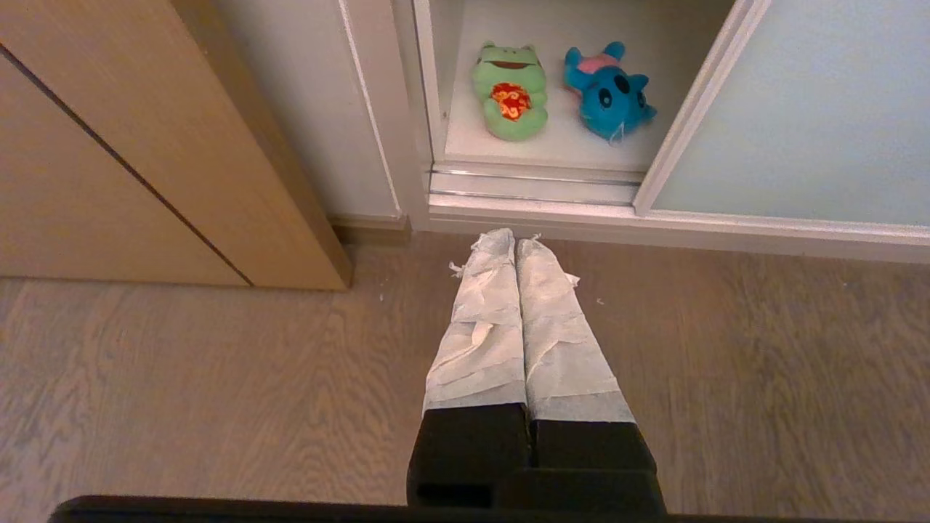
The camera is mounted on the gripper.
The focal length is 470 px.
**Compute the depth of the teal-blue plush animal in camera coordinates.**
736 millimeters

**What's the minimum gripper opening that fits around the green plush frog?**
115 millimeters

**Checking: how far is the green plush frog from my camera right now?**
769 millimeters

